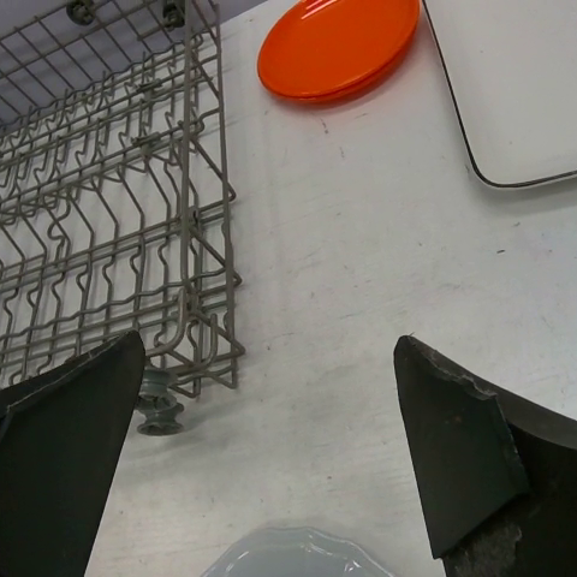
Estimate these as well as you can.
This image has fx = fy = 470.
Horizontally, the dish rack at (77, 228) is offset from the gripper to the left.
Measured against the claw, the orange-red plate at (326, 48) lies right.
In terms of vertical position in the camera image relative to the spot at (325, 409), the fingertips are further up.
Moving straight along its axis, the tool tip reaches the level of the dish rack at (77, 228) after 26.8 centimetres.
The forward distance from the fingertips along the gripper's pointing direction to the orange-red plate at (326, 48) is 36.9 centimetres.
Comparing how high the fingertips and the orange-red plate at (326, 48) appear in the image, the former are lower.
